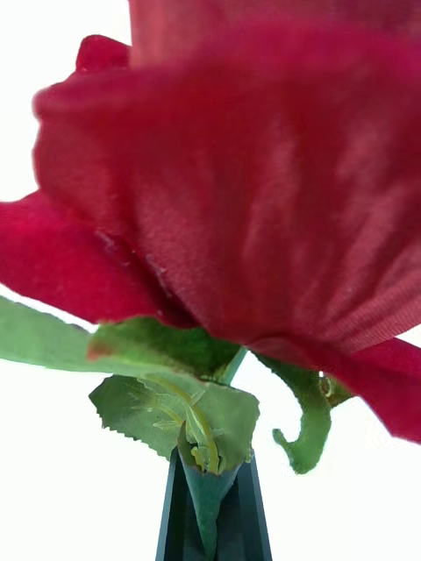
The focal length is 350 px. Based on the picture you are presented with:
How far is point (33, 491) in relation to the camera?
0.841 feet

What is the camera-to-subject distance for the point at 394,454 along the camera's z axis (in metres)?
0.338

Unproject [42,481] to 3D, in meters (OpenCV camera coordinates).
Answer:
(-0.124, 0.152, 0.258)

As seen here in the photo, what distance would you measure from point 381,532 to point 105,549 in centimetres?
26.0

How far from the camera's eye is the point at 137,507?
0.274 metres

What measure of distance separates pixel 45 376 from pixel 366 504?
0.318 meters

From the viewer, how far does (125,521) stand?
271 mm

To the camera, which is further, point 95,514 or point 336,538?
point 336,538

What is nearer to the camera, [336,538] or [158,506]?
[158,506]

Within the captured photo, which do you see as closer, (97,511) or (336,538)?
(97,511)

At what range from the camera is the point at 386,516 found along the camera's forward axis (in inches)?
13.16

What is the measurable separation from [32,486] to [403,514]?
348mm

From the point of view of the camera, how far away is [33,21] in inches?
11.35

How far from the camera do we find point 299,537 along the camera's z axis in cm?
30.3

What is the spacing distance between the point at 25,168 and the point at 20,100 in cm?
5.9

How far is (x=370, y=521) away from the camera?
32.8 centimetres

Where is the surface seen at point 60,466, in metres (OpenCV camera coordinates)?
(-0.112, 0.142, 0.262)

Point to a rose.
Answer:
[253, 176]
